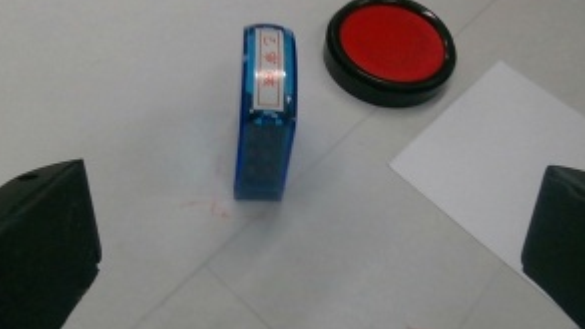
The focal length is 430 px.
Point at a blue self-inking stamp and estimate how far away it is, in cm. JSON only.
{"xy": [268, 92], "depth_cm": 14.6}
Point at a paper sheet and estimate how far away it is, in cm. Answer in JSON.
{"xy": [506, 132], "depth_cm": 22.0}
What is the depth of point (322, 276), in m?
0.177
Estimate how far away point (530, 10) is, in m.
0.264
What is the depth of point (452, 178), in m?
0.204
